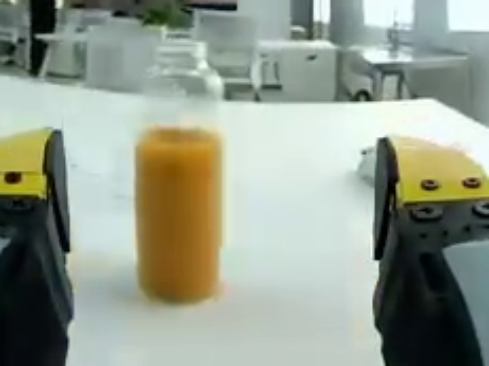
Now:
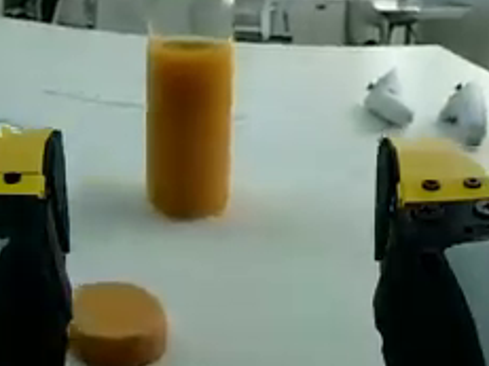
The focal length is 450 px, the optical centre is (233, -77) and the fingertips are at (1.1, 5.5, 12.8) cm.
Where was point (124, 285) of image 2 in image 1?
out of view
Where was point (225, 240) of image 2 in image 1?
[216, 318]
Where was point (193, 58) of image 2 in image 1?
[182, 148]
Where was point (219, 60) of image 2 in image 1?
[208, 149]
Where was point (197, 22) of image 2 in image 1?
[186, 110]
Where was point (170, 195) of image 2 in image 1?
[160, 278]
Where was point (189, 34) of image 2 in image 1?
[178, 121]
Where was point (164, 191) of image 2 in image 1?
[154, 274]
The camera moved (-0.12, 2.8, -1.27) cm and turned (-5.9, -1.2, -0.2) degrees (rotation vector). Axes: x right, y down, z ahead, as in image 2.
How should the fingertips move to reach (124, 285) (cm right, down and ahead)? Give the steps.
In image 1: out of view, so can't triangulate
Depth by eye ≈ 17.0 cm
Right of the camera ≈ -5.6 cm
Down from the camera ≈ 18.7 cm
Offset = (right, down, depth) - fingertips = (-5.6, 18.7, 17.0) - (1.1, 5.5, 12.8) = (-6.7, 13.2, 4.2) cm
Between the fingers? no
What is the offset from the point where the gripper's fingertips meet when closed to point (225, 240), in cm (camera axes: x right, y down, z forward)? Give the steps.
In image 1: (216, 318)
Lens distortion: too large to triangulate
Depth by eye ≈ 26.3 cm
Right of the camera ≈ -0.5 cm
Down from the camera ≈ 22.7 cm
Offset = (right, down, depth) - fingertips = (-0.5, 22.7, 26.3) - (1.1, 5.5, 12.8) = (-1.6, 17.2, 13.5) cm
Between the fingers? no
